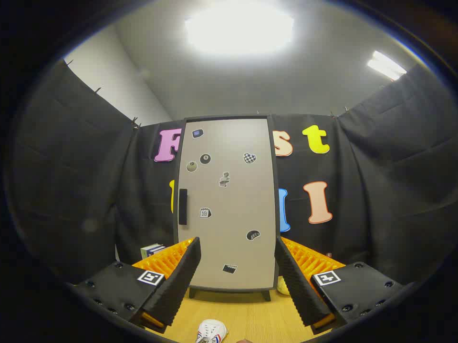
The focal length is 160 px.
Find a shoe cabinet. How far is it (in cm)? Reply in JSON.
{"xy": [228, 202], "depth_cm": 52.5}
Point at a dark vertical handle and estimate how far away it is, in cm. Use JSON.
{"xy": [182, 206], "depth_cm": 51.4}
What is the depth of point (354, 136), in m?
0.88
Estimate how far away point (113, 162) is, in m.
0.98
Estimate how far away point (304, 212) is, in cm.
90.8
